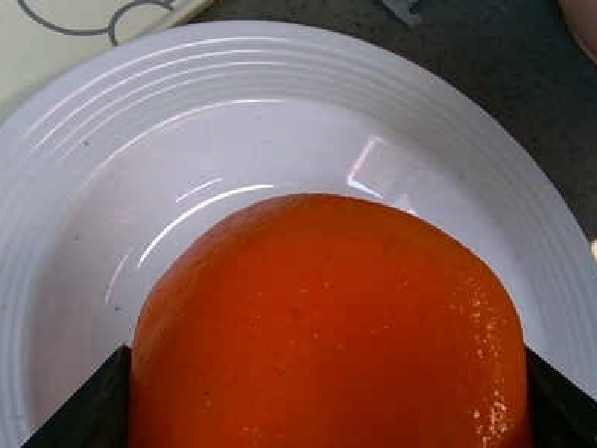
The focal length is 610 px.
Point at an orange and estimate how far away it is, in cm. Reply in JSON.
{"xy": [330, 432], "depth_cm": 8.1}
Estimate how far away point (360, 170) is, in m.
0.213
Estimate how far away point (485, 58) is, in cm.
27.7
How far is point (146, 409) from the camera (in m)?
0.086
